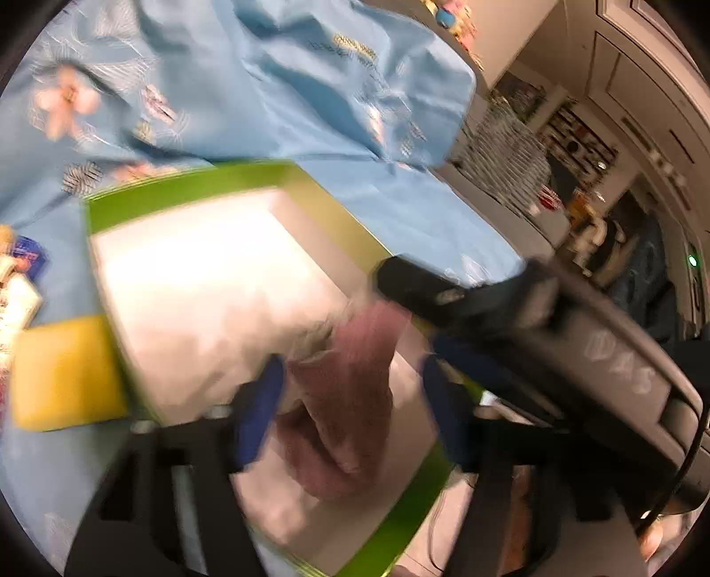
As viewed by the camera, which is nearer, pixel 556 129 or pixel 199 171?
pixel 199 171

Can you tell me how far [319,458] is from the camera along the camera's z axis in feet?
0.492

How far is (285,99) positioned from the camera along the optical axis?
0.352 metres

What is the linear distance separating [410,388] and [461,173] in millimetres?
999

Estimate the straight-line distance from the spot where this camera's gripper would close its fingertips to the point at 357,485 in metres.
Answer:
0.091

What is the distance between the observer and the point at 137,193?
0.140 m

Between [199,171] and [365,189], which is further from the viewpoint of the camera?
[365,189]

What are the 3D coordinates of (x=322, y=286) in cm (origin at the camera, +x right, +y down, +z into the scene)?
(-3.2, -0.4, 26.7)

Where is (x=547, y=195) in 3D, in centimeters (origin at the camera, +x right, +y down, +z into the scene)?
(94.8, -46.9, 104.0)

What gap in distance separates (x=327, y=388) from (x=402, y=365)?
0.387 ft

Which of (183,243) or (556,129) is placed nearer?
(183,243)

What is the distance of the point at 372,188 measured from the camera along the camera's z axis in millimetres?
446

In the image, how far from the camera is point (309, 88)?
34.5cm

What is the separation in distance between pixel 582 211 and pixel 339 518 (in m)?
3.387

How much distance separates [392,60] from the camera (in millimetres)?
389

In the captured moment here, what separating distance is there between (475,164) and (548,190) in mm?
493

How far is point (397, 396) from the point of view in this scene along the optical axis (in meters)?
0.226

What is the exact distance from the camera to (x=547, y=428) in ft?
0.207

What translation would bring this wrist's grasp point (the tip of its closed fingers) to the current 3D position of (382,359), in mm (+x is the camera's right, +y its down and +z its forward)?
(16, 7, 30)

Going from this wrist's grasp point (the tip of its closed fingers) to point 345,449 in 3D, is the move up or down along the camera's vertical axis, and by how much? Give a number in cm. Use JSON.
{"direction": "down", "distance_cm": 5.9}

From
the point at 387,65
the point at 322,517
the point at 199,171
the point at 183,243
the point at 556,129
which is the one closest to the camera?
the point at 322,517

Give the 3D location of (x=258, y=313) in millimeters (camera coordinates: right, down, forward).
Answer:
(-80, 19, 213)

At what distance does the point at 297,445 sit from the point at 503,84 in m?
4.740

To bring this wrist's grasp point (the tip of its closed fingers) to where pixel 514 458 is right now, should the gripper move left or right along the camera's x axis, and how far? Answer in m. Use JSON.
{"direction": "right", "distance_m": 0.044}

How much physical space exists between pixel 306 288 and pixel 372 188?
0.267m

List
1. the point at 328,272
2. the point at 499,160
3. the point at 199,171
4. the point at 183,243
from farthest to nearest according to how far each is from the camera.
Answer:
the point at 499,160
the point at 328,272
the point at 183,243
the point at 199,171

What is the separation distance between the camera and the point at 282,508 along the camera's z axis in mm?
127
